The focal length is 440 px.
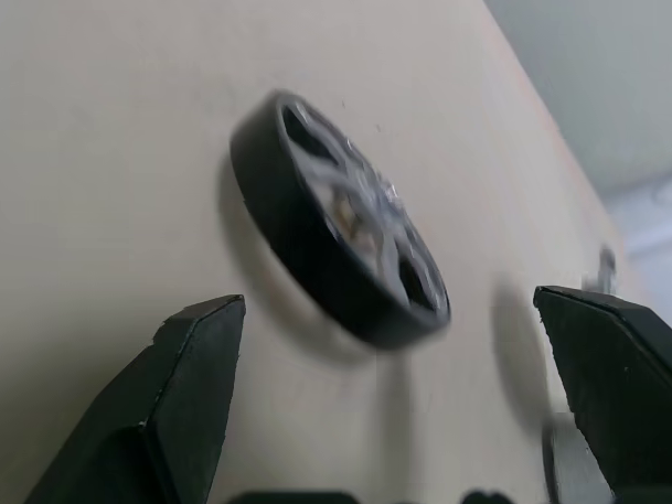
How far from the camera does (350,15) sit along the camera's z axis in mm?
225

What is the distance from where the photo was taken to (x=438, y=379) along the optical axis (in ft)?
0.569

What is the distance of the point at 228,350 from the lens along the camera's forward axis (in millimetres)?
89

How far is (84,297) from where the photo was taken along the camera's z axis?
0.277 feet

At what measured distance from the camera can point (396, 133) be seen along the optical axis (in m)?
0.221

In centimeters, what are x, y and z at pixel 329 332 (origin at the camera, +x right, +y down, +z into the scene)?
(-0.2, 2.5, 13.5)

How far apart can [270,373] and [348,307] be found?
29 millimetres

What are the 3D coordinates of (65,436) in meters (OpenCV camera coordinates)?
(-0.048, 0.032, 0.076)

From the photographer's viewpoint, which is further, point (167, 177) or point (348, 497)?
point (167, 177)

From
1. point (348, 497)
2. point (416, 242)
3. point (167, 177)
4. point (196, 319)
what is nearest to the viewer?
point (348, 497)

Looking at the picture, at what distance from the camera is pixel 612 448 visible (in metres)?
0.074

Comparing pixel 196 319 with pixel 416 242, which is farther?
pixel 416 242

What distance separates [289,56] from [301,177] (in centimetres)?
9.5

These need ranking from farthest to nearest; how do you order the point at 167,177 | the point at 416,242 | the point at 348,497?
1. the point at 416,242
2. the point at 167,177
3. the point at 348,497

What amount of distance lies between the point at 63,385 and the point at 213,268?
0.137ft

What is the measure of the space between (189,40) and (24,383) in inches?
4.06

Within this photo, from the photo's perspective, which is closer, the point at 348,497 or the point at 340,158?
the point at 348,497

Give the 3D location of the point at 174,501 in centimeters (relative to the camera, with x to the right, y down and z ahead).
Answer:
(-2.4, 3.7, 6.3)

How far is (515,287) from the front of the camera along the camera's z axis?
0.921ft

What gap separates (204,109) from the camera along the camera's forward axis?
0.125 metres

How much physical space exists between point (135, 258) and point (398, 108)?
177 millimetres

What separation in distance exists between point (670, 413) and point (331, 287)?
0.064 m

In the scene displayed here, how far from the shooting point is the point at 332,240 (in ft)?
0.307
